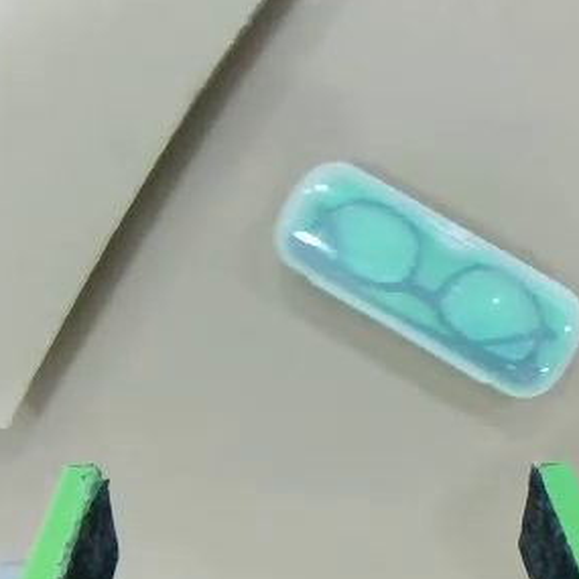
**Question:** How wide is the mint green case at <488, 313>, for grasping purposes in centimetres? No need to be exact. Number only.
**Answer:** 6

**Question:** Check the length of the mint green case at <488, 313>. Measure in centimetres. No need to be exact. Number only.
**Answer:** 16

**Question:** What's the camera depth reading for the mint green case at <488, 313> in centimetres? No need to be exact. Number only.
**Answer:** 35

